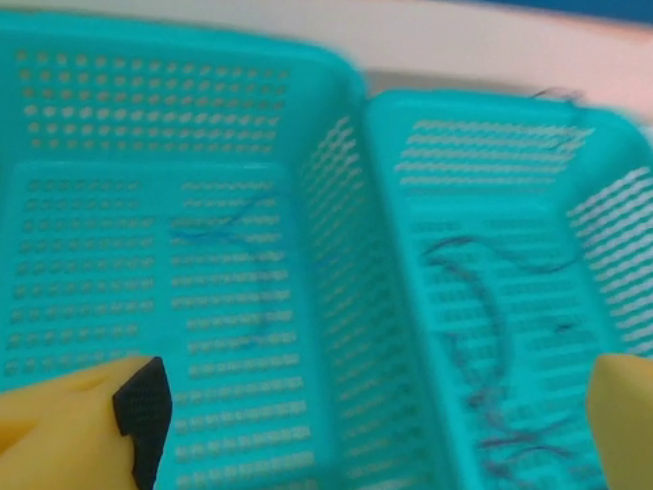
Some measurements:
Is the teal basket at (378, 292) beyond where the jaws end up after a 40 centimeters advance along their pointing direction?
no
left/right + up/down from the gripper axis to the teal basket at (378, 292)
0.2 centimeters to the right, 11.8 centimeters down
